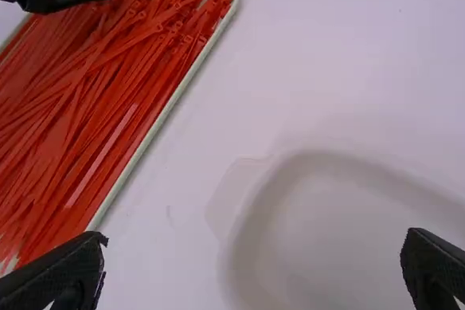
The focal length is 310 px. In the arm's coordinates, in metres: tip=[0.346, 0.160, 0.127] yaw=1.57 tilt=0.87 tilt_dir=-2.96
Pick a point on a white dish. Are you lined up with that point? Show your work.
White dish: at (330, 233)
Spot straight below the gripper: (299, 258)
Offset right in the picture ≈ 0.025 m
Offset up in the picture ≈ 0.017 m
Picture right, in the arm's axes = (cos(yaw), sin(yaw)) = (cos(1.57), sin(1.57)) = (0.001, 1.000)
Picture up, in the arm's axes = (-sin(yaw), cos(yaw)) = (-1.000, 0.001)
Move = offset right × picture right + offset up × picture up = 0.025 × (0.001, 1.000) + 0.017 × (-1.000, 0.001) = (-0.017, 0.025) m
New position = tip + move = (0.346, 0.160) + (-0.017, 0.025) = (0.329, 0.185) m
Distance to move = √((-0.017)² + 0.025²) = 0.030 m
Lined up (within 0.02 m)? 0.030 ≥ 0.02, so no
